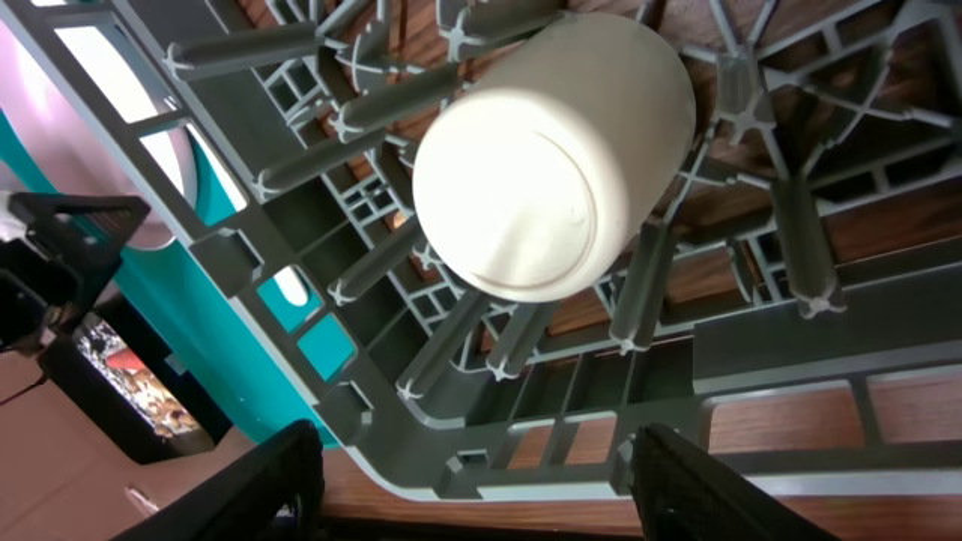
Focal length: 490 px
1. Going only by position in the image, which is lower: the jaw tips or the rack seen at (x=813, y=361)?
The jaw tips.
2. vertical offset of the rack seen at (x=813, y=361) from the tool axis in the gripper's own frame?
Down: 1.2 inches.
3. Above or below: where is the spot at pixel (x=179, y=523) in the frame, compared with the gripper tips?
Below.
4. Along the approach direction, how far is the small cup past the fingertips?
1.4 inches.
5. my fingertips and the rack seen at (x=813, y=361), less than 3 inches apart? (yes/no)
No.
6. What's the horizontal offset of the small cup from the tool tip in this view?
Right: 0.6 inches.
